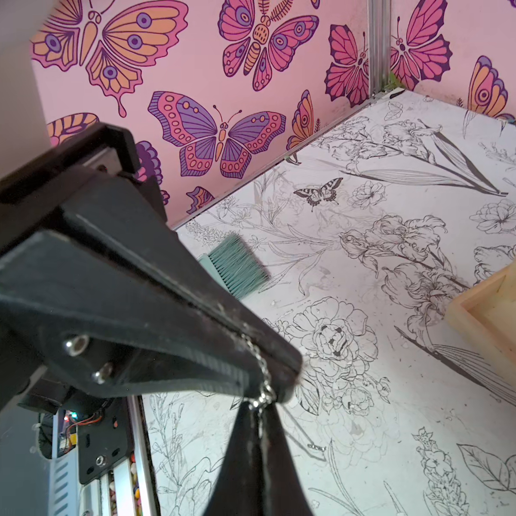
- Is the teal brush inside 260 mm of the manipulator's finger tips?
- No.
